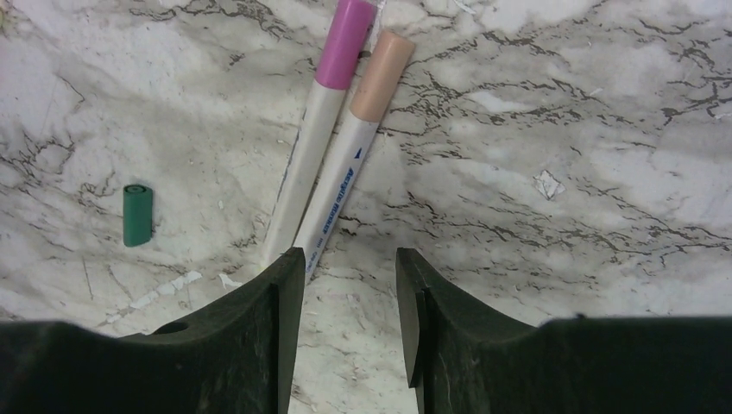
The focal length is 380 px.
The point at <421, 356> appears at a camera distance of four inches.
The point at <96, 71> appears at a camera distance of six inches.
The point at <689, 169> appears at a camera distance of five inches.
